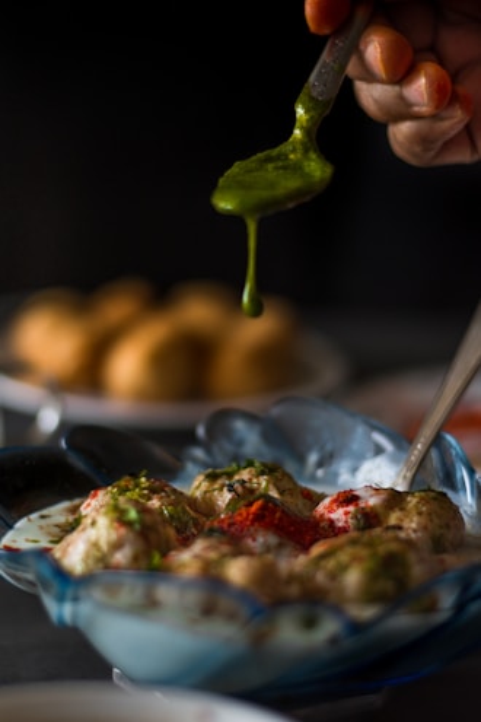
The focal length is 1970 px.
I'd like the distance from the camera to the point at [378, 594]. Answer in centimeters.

72.8 cm.

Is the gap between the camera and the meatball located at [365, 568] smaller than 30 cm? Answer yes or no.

No.

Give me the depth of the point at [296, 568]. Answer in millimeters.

738 mm.

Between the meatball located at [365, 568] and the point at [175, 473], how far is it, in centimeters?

26.7 cm.

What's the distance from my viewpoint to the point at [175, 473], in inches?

38.7 in.

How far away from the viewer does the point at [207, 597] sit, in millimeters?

707 mm.

